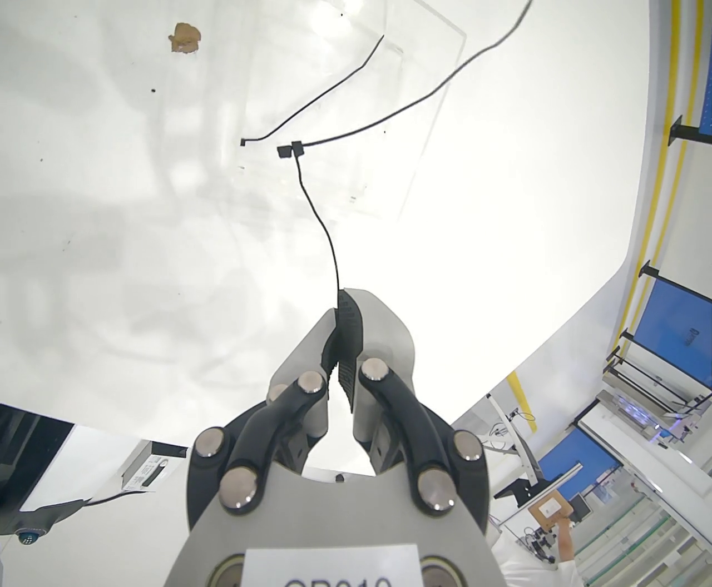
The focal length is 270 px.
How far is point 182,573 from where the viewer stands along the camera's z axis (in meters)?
0.05

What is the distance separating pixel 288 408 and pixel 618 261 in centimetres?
62.7

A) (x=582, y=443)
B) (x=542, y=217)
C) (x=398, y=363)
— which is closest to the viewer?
(x=398, y=363)

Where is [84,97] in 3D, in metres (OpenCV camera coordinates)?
(-0.119, -0.091, 0.111)

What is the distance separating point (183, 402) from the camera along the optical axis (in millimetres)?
216

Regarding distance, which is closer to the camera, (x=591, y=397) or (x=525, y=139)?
(x=525, y=139)

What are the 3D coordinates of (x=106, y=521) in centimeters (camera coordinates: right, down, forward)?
(-106.6, 101.5, 112.6)

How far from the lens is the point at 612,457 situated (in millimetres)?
3214

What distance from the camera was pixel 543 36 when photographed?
183mm

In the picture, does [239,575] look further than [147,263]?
No

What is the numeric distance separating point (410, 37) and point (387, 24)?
0.02 meters

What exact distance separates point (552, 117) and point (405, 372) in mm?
290

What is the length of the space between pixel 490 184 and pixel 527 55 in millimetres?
100

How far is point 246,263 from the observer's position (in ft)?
0.60

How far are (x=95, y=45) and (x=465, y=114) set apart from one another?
0.22 metres

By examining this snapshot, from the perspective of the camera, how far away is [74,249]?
0.14 meters

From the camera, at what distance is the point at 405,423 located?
0.07m

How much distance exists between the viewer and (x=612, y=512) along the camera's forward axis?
308.3 cm

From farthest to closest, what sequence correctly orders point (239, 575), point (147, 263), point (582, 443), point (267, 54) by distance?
point (582, 443) > point (147, 263) > point (267, 54) > point (239, 575)

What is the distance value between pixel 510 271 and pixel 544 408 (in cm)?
362.4

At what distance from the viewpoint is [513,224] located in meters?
0.28

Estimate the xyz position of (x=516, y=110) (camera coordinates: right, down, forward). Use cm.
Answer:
(14.3, -15.3, 20.9)

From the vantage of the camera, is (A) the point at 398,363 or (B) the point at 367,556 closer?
(B) the point at 367,556
